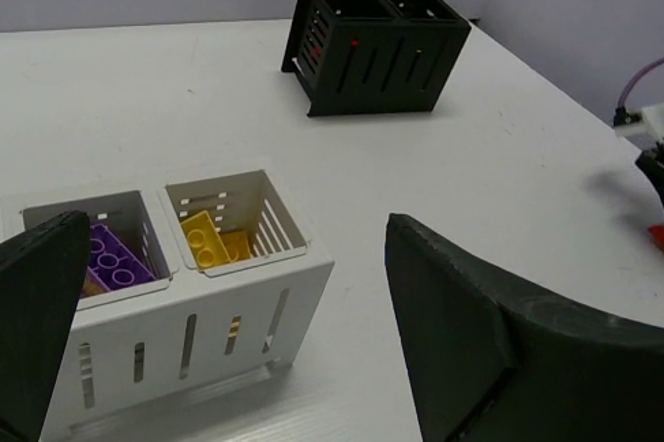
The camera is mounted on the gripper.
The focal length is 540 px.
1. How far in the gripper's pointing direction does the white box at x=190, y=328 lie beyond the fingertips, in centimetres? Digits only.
4.5
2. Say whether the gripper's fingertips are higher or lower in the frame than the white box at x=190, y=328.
higher
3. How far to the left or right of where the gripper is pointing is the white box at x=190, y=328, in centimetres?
3.4 left
